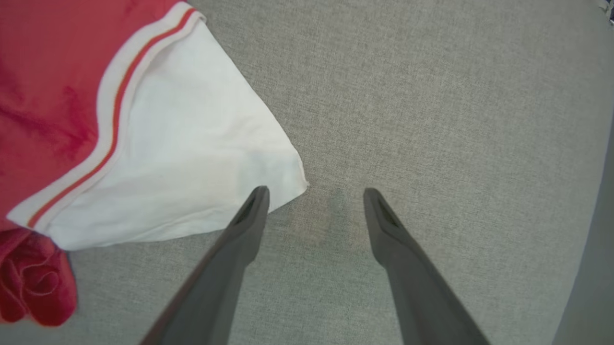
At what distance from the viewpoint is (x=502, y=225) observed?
0.588 feet

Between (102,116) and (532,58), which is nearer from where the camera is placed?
(102,116)

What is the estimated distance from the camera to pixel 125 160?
0.135 meters

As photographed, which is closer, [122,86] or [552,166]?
[122,86]

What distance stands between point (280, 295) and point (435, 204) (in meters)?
0.127

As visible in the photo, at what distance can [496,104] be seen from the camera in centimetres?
17.4

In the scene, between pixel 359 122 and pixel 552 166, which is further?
pixel 552 166

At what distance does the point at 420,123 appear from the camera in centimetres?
16.6

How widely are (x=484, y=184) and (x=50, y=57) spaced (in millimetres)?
300

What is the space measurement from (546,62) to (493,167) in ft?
0.336

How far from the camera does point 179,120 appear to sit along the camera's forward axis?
0.458 ft

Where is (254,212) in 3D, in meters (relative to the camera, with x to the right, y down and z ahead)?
(-0.020, 0.016, 0.090)

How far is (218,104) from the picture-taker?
0.465 ft

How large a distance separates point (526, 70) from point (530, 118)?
3.8cm

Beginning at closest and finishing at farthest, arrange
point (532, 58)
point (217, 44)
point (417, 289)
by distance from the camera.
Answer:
point (417, 289) < point (217, 44) < point (532, 58)

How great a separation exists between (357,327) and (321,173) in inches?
4.53

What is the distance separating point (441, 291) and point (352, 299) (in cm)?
11.8

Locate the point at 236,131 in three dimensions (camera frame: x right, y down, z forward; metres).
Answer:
(-0.043, -0.025, 0.144)

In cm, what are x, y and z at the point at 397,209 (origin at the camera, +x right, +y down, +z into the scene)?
(6.4, 2.6, 16.5)

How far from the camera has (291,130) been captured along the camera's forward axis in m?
0.154

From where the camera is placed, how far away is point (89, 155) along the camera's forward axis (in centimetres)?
12.6

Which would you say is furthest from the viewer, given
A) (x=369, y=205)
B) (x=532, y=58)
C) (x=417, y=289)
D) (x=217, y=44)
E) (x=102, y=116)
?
(x=532, y=58)

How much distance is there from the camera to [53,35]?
0.432ft
